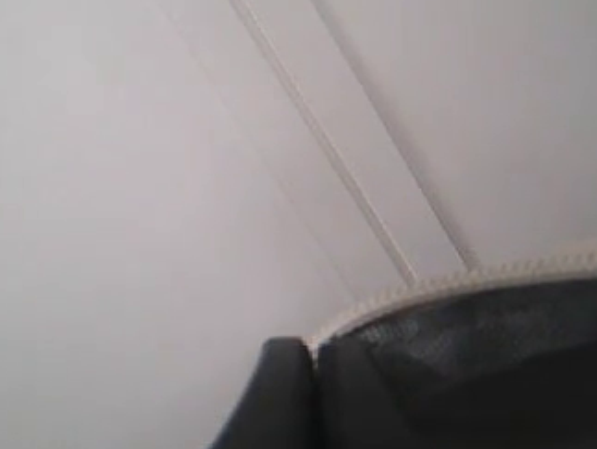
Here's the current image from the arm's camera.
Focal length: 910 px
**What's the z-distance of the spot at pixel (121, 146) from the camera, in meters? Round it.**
0.84 meters

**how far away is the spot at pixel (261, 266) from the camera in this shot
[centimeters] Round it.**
91 centimeters

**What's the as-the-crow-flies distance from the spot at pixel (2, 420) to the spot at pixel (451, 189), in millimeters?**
497 millimeters

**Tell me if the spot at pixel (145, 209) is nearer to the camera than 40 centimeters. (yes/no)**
no

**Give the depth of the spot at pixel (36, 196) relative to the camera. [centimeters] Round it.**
83 centimeters

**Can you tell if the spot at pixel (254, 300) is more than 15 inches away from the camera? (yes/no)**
yes

